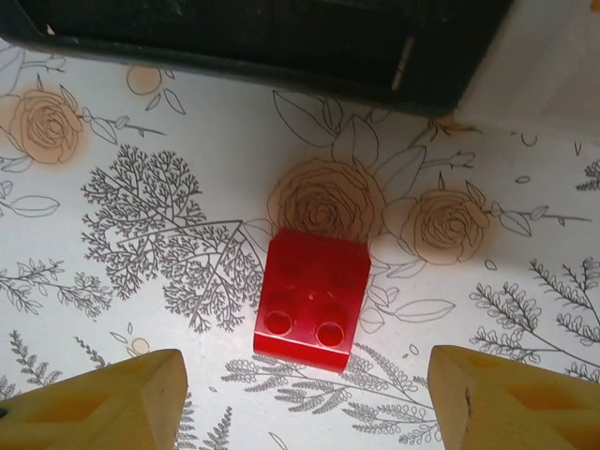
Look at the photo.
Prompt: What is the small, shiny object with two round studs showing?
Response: It is a red toy building brick with a sloped side.

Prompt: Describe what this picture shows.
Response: A red toy brick lies on a white surface printed with flowers and leaves, between two yellowish gripper fingers, with part of a dark container at the top.

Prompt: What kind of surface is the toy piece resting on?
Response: A flower-patterned surface

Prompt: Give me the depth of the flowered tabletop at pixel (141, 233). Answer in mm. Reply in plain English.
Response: Relative to the camera, the flowered tabletop at pixel (141, 233) sits at a depth of 136 millimeters.

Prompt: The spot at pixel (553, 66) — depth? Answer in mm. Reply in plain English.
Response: The spot at pixel (553, 66) sits 71 millimeters from the camera.

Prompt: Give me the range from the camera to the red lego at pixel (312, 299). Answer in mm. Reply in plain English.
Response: The distance between the lens and the red lego at pixel (312, 299) is 112 millimeters.

